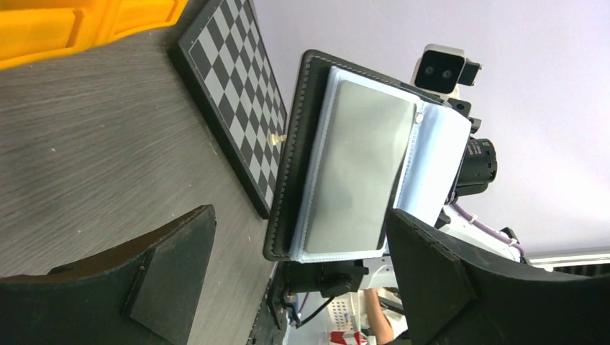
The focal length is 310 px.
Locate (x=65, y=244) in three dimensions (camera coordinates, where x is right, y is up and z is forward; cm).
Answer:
(-14.6, -4.3, 18.7)

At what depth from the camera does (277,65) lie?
734 millimetres

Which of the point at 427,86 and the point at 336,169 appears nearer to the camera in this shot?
the point at 336,169

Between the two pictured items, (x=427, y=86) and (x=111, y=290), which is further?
(x=427, y=86)

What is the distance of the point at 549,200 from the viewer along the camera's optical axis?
0.783 metres

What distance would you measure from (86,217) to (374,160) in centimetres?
18.9

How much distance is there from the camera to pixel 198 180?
1.135 ft

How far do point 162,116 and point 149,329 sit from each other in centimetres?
25.5

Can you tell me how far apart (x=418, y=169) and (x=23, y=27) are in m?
0.215

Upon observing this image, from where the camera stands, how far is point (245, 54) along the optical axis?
50.0 cm

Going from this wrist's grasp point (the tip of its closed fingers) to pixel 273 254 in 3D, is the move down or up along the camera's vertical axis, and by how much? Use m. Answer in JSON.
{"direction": "down", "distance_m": 0.025}

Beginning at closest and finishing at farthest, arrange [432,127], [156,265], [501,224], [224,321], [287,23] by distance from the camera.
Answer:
[156,265], [432,127], [224,321], [287,23], [501,224]

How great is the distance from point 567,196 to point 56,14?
3.312 ft

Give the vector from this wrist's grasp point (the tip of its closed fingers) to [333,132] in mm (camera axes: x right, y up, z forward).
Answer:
(17, 39, 7)

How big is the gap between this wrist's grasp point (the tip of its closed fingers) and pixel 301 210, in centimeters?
1.3

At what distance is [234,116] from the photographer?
42.0 cm

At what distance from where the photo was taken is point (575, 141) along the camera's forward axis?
72.2cm

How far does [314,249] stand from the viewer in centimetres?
16.9

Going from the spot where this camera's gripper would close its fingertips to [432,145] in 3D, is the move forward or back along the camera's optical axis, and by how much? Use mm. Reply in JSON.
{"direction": "forward", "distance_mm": 44}

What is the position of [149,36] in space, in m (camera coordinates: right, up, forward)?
(-0.150, 0.132, 0.297)

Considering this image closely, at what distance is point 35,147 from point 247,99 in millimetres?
325

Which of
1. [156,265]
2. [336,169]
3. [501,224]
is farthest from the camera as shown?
[501,224]

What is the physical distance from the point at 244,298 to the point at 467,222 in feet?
1.095

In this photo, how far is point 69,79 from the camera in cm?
20.6

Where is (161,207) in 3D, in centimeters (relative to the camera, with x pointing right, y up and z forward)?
(-12.9, -3.1, 27.8)

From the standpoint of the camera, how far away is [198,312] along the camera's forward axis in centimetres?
31.0

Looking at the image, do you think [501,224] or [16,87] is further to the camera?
[501,224]
